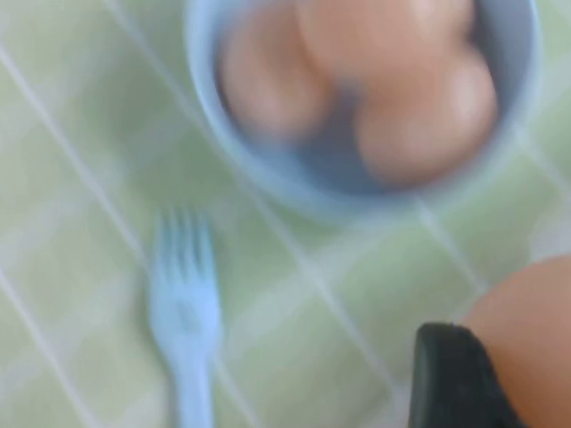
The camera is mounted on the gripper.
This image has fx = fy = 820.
Input: What's the camera depth reading for the bowl near column 233, row 3, in millimetres? A rough figure will do.
Output: Around 303mm.
Input: How far is the spot at pixel column 355, row 269 from me, looking through this camera, in millimetres? A rough figure will do.
Output: Around 315mm.
Input: Need to know the nearer one: the spot at pixel column 151, row 6 or the spot at pixel column 344, row 14.
Output: The spot at pixel column 344, row 14.
Input: Is the spot at pixel column 496, row 177 in excess of 100mm from the lens?
Output: Yes.
Input: What depth does the camera see the spot at pixel column 101, row 424 at, in millimetres? A rough figure will do.
Output: Around 309mm.
